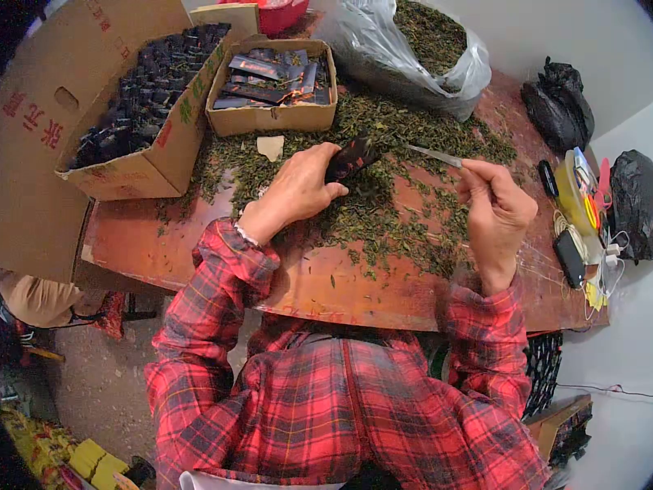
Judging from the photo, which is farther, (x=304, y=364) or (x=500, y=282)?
(x=304, y=364)

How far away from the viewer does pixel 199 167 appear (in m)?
0.38

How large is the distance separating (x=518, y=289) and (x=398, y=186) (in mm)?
340

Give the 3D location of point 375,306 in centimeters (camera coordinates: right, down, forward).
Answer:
(7.4, 9.4, 37.0)

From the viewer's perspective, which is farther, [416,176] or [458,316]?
[416,176]

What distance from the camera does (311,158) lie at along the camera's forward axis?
30.1 cm

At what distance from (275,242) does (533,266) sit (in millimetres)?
546

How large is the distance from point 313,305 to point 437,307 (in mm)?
207

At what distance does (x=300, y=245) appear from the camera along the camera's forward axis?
37.7 centimetres

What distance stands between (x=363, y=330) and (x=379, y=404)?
217 millimetres

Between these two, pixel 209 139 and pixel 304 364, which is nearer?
pixel 304 364

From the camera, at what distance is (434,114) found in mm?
403

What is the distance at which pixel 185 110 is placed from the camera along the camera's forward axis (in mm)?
293

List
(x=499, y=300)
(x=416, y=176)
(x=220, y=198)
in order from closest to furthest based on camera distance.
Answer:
(x=499, y=300) → (x=220, y=198) → (x=416, y=176)

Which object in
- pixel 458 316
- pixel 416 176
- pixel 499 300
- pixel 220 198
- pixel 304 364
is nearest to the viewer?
pixel 499 300

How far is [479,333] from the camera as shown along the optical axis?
266 mm

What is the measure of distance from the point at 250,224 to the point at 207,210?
0.14m

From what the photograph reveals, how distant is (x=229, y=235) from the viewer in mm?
267

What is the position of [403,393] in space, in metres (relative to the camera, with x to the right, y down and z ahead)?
(0.092, 0.183, 0.259)

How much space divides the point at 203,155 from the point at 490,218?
434 mm

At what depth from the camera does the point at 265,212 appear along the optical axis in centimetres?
28.3

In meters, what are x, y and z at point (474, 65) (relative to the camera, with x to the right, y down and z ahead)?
(0.279, -0.351, 0.326)

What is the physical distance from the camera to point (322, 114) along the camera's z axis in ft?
1.20
